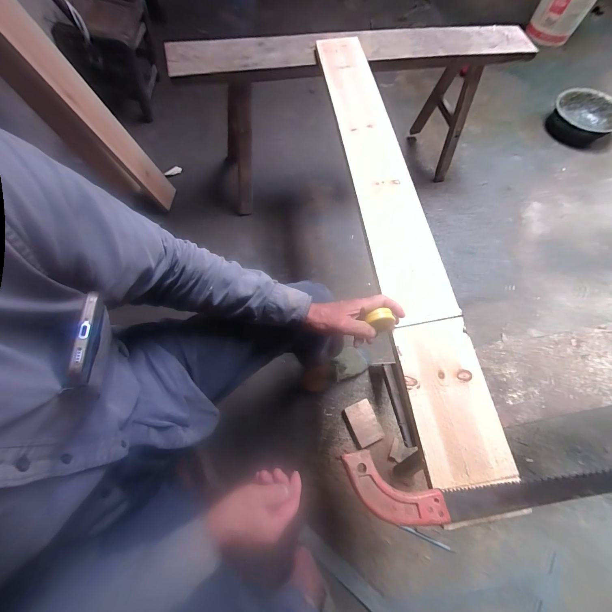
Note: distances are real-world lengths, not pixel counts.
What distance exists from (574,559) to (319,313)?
994 mm

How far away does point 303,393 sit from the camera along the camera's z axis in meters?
0.92

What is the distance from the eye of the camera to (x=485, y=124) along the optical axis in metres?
1.53

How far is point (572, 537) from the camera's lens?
0.75 m

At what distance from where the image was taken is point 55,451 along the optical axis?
0.26 metres

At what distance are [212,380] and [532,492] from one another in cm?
51.2

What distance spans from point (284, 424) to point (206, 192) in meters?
1.01

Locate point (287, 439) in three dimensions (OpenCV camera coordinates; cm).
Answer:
(-6.1, 42.9, 89.3)

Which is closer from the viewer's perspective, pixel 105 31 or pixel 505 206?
pixel 105 31

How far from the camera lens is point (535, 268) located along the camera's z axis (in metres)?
1.15

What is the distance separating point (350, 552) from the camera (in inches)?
28.95

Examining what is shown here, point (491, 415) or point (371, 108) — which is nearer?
point (491, 415)

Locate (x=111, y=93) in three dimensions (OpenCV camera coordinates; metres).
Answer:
(-0.879, -0.960, 1.260)

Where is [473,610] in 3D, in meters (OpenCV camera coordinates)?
(0.415, 0.756, 0.691)

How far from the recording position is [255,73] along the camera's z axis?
0.80 metres

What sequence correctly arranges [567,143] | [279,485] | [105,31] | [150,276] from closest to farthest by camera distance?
[150,276]
[279,485]
[105,31]
[567,143]

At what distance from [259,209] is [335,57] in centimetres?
56.2

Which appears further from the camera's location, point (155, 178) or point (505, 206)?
point (505, 206)

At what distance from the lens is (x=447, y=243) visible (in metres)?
1.19

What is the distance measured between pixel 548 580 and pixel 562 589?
0.105 ft

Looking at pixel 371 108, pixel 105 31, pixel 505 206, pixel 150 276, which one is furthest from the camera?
pixel 505 206

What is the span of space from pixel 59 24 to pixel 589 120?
2.43 meters

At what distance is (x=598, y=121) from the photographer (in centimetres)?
147.0
